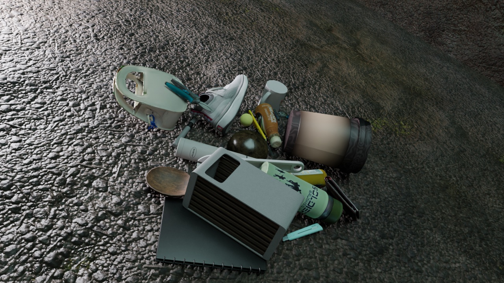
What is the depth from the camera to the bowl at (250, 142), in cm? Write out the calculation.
Opposite edges: (227, 142), (268, 153)
Real span across the view ≈ 12.1 cm
Span in the image = sqrt((268 - 227)^2 + (153 - 142)^2) = 42 px
Focal length ≈ 360 px
Distance from the camera = focal length * real span / span in the image = 360 * 12.1 / 42 = 103.7 cm
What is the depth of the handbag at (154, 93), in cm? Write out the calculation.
Opposite edges: (115, 75), (185, 110)
Real span across the view ≈ 21.9 cm
Span in the image = sqrt((185 - 115)^2 + (110 - 75)^2) = 78 px
Distance from the camera = focal length * real span / span in the image = 360 * 21.9 / 78 = 101.1 cm
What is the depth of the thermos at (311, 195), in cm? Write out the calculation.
Opposite edges: (260, 168), (342, 210)
Real span across the view ≈ 23.3 cm
Span in the image = sqrt((342 - 260)^2 + (210 - 168)^2) = 92 px
Distance from the camera = focal length * real span / span in the image = 360 * 23.3 / 92 = 91.2 cm
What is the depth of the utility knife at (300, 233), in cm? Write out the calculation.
Opposite edges: (282, 239), (321, 226)
Real span across the view ≈ 10.0 cm
Span in the image = sqrt((321 - 282)^2 + (239 - 226)^2) = 41 px
Distance from the camera = focal length * real span / span in the image = 360 * 10.0 / 41 = 87.8 cm
